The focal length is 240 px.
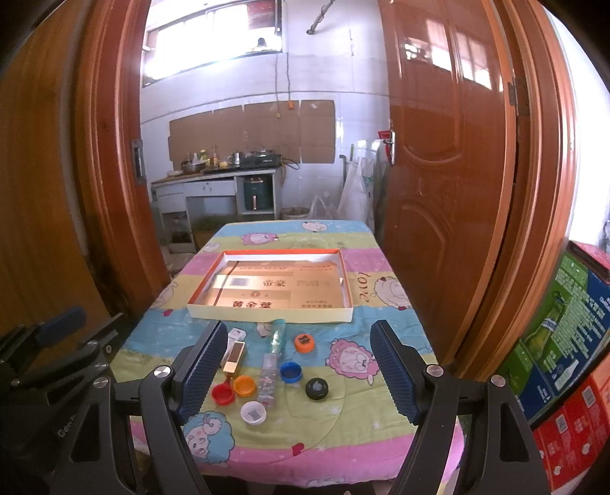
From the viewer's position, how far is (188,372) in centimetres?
7.3

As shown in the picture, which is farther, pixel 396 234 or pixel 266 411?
pixel 396 234

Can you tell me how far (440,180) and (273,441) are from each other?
2.734ft

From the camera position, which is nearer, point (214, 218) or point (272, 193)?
point (272, 193)

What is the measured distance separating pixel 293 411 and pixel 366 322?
8.08 inches

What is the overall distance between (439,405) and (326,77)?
2.53 m

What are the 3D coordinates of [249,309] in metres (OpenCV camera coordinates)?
(-0.087, 0.083, 0.389)

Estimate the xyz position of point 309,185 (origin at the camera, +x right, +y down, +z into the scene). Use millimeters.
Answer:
(84, -754, 2266)

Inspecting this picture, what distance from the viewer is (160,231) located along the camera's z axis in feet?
7.19

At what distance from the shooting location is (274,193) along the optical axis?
1.90 metres

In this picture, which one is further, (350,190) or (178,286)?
(350,190)

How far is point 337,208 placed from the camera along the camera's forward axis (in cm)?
187.3

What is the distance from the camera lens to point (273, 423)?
0.23m

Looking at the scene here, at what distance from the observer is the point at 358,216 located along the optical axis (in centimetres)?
165.2

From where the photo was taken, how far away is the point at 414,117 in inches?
29.66

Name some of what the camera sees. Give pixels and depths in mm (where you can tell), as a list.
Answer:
- clear tube (271,364)
- gold case (232,355): 316 mm
- counter (343,452): 195 mm
- tray (267,314): 391 mm

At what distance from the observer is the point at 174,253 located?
2176mm

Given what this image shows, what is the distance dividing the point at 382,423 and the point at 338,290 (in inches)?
11.20
